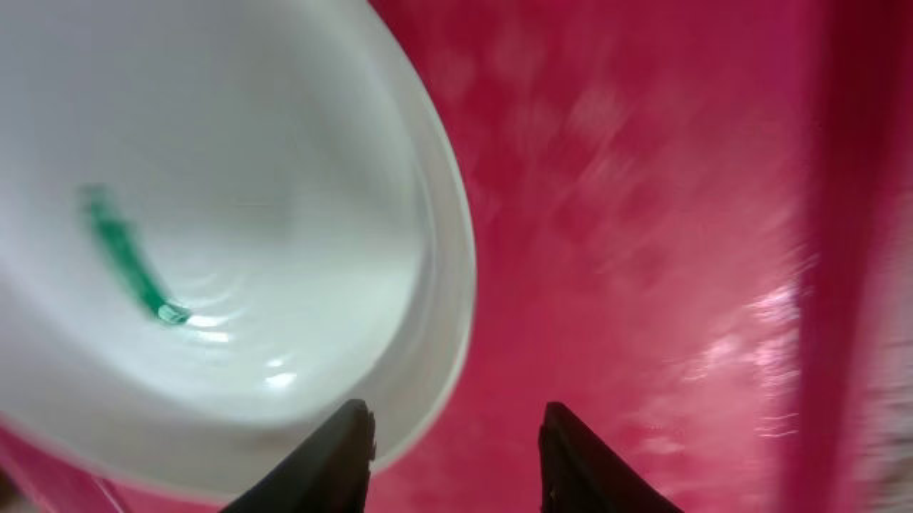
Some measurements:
Which way should I jog the tool to line it up with the red tray @ (x=642, y=214), left or right?
a. right
b. left
a. right
How far do you have to raise or lower the gripper, in its own frame, to point straight at the plate @ (x=216, y=242) in cm?
up by 1.6 cm
how far ahead of the gripper tips is the red tray @ (x=642, y=214) along its axis
a. 2.6 cm
b. 8.5 cm
c. 4.7 cm
c. 4.7 cm
How far to the side of the end effector does the plate @ (x=216, y=242) lie?
a. left by 7.3 cm
b. right by 7.3 cm
a. left by 7.3 cm
